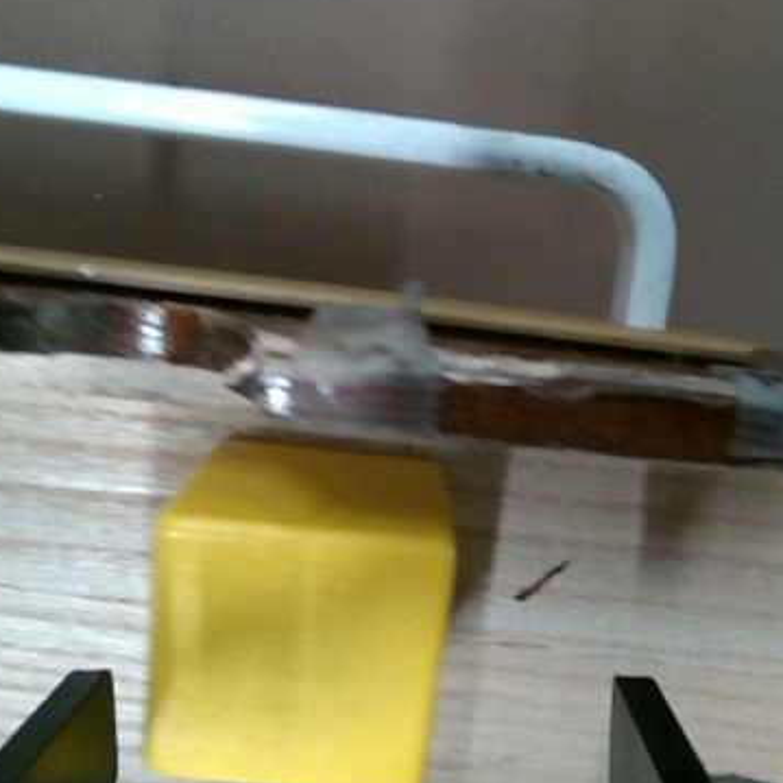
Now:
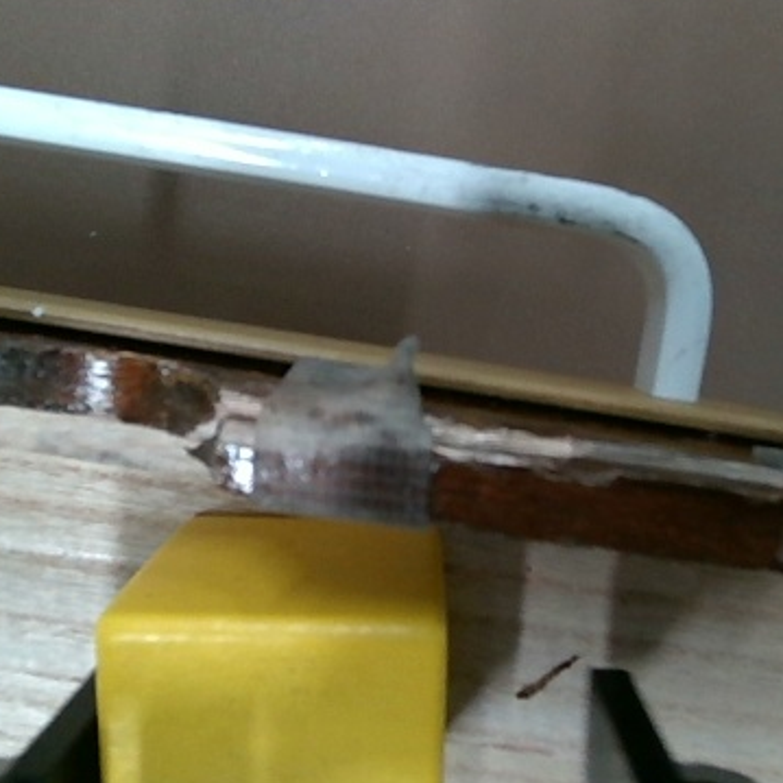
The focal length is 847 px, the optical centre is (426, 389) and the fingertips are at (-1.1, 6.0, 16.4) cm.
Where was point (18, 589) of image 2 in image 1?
[66, 522]
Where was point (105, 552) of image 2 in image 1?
[142, 486]
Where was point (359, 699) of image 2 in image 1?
[374, 598]
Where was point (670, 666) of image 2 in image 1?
[649, 567]
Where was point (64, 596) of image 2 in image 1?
[107, 527]
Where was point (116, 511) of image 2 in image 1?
[151, 449]
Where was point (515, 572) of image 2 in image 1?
[510, 489]
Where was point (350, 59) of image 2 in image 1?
[335, 20]
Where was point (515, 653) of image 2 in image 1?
[513, 561]
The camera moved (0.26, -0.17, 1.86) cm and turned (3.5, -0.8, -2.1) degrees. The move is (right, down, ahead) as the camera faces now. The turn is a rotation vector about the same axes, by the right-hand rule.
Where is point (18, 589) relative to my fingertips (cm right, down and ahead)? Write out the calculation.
In image 1: (66, 522)
Lens distortion: small
Corrected for the turn = (66, 522) rotated by (-3.5, 0.8, 2.1) degrees = (70, 561)
Shift in x = 70 - 18 = 52 px
Pixels from centre = 70 - 426 = -356 px
Depth = (focal length * move right - pixels from centre * move ahead) / shift = (847 * 0.26 - (-356) * 1.86) / 52 = (220.22 - (-662.16)) / 52 = 882.38 / 52 = 17.0 cm
Right of the camera = (x - centre x) * depth / focal length = (18 - 426) * 17.0 / 847 = -8.2 cm
Down from the camera = (y - centre y) * depth / focal length = (589 - 389) * 17.0 / 847 = 4.0 cm
Offset = (right, down, depth) - fingertips = (-8.2, 4.0, 17.0) - (-1.1, 6.0, 16.4) = (-7.1, -2.0, 0.6) cm
Would closing now pinch that exact spot? no
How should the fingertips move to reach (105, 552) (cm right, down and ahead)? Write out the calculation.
In image 1: (142, 486)
Lens distortion: small
Corrected for the turn = (142, 486) rotated by (-3.5, 0.8, 2.1) degrees = (148, 528)
Shift in x = 148 - 105 = 43 px
Pixels from centre = 148 - 426 = -278 px
Depth = (focal length * move right - pixels from centre * move ahead) / shift = (847 * 0.26 - (-278) * 1.86) / 43 = (220.22 - (-517.08)) / 43 = 737.3 / 43 = 17.1 cm
Right of the camera = (x - centre x) * depth / focal length = (105 - 426) * 17.1 / 847 = -6.5 cm
Down from the camera = (y - centre y) * depth / focal length = (552 - 389) * 17.1 / 847 = 3.3 cm
Offset = (right, down, depth) - fingertips = (-6.5, 3.3, 17.1) - (-1.1, 6.0, 16.4) = (-5.4, -2.7, 0.7) cm
Would closing now pinch that exact spot? no
